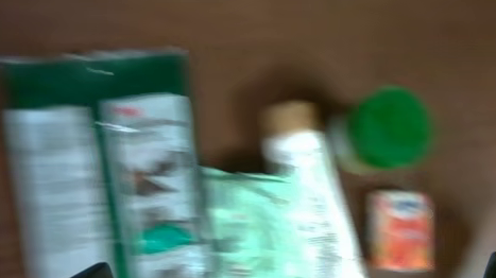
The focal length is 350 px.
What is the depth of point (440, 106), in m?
0.398
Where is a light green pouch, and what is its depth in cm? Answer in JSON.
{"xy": [250, 198], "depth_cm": 28.6}
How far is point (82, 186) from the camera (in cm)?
27.9
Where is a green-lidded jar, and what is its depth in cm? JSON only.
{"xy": [381, 136], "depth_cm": 27.8}
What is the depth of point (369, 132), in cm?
27.5
